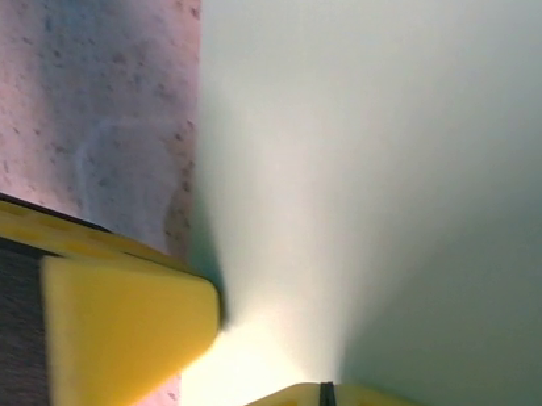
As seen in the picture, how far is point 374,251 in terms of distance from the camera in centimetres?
8.2

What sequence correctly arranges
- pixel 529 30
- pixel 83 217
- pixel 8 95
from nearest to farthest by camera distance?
pixel 529 30 < pixel 83 217 < pixel 8 95

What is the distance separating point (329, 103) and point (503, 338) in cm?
4.4

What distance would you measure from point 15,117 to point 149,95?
10.2cm

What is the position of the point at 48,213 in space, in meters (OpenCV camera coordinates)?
(-0.055, 0.003, 0.134)

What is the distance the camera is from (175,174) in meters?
0.12

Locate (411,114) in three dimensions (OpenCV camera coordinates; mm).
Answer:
(20, -13, 72)

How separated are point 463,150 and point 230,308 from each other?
0.07 meters

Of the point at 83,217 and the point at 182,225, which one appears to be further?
the point at 83,217

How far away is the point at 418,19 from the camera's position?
0.225 ft

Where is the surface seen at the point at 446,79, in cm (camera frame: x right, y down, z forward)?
(2.3, -1.6, 6.7)

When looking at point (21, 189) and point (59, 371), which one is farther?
point (21, 189)

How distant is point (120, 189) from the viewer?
14.8 cm

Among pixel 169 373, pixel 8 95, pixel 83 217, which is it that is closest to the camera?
pixel 169 373

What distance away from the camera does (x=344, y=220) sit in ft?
0.28

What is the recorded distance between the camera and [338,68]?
81mm

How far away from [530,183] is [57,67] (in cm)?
14.6

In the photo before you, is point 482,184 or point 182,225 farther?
point 182,225

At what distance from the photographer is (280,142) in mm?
94

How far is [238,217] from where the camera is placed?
4.27 inches

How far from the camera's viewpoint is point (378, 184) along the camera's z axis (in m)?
0.08

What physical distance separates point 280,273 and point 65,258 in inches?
1.52

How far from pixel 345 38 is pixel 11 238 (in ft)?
0.22
